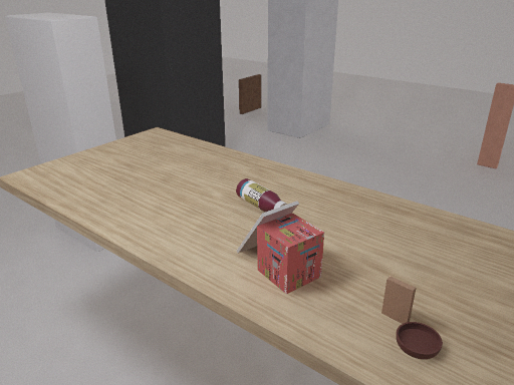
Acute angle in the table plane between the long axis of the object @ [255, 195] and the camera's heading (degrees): 39°
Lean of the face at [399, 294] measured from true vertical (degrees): 0°
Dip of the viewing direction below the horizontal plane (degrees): 26°
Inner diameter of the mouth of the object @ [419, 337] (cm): 5.4 cm
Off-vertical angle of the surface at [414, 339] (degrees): 90°
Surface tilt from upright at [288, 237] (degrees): 90°
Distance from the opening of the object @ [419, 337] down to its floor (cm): 0.9 cm
